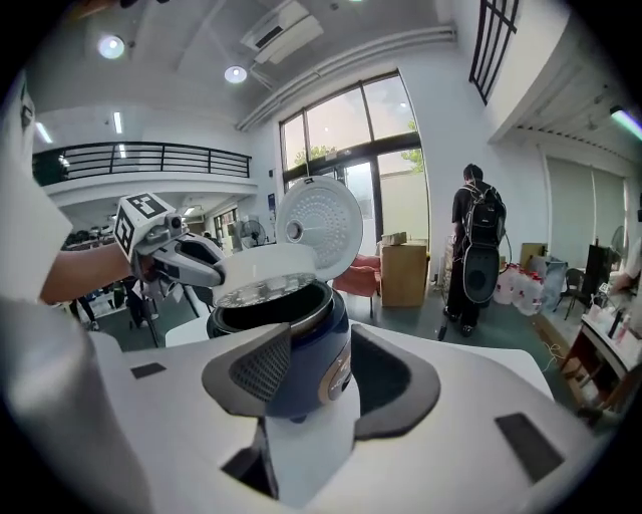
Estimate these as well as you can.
In this picture, how far from the camera is the point at column 231, row 261 (feet)?
Answer: 0.6ft
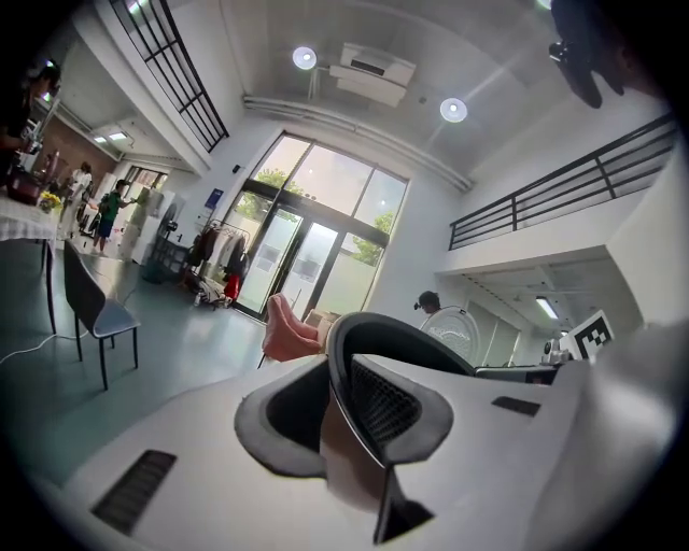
In this picture, how far from the camera is the point at column 271, row 142 (feet)?
Answer: 10.1ft
